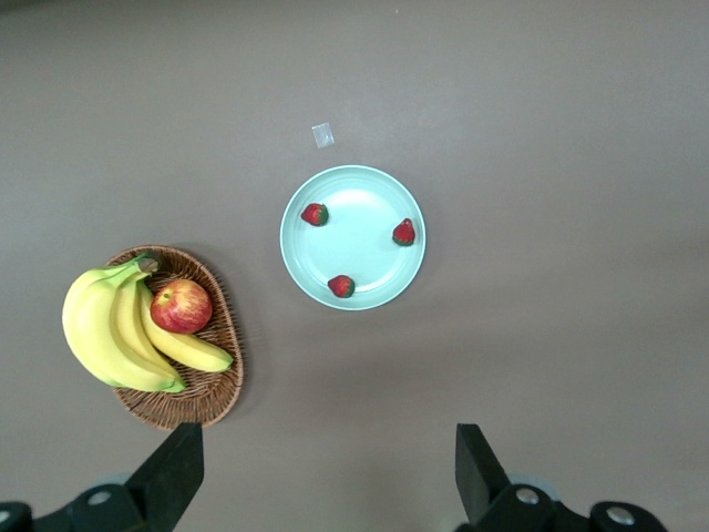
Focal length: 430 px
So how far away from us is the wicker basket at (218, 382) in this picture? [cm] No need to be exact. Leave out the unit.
64
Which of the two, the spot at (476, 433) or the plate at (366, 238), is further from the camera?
plate at (366, 238)
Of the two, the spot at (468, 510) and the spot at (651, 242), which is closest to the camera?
spot at (468, 510)
